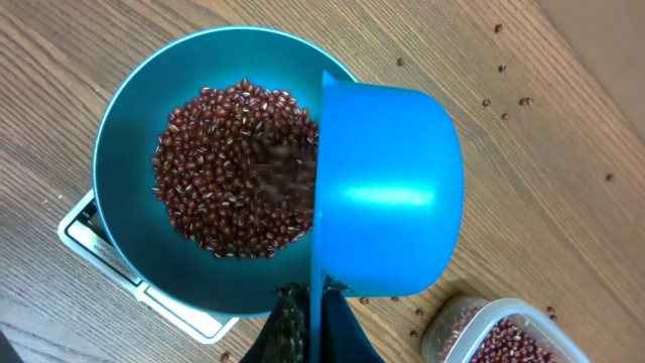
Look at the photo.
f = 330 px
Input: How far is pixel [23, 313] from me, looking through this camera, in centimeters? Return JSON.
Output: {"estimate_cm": 24.8}
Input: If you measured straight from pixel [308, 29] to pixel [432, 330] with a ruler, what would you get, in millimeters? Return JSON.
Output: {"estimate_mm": 312}
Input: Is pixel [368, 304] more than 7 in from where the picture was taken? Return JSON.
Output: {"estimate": true}
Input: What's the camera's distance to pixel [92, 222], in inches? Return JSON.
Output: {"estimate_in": 9.6}
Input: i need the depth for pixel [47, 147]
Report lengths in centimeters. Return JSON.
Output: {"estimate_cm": 24.8}
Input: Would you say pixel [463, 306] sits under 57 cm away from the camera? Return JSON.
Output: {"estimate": true}
